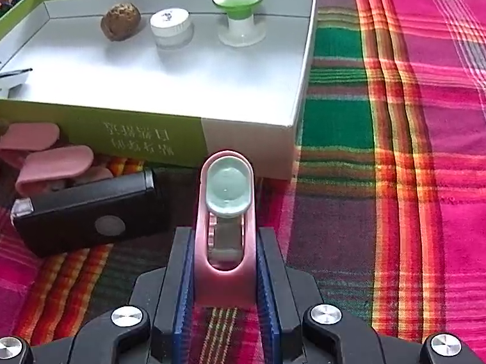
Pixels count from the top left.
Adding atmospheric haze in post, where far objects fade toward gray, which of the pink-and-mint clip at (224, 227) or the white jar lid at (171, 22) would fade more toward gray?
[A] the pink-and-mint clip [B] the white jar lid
[B] the white jar lid
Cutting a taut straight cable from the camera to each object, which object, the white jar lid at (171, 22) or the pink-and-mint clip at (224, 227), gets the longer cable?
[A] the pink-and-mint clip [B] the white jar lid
[B] the white jar lid
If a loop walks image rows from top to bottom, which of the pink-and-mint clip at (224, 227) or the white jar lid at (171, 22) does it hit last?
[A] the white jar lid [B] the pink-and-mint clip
[B] the pink-and-mint clip
